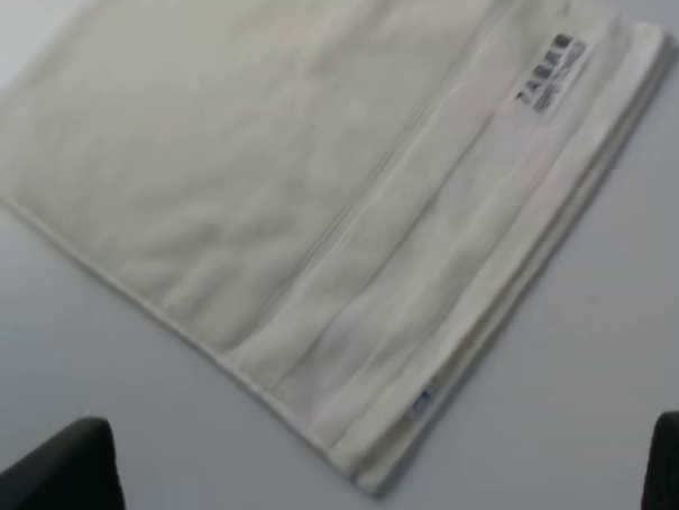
Compared with the fingertips, the towel at (314, 181) sits off to the side by 3.0 cm left.
Relative to the camera, the towel at (314, 181) sits at a depth of 42.9 cm.
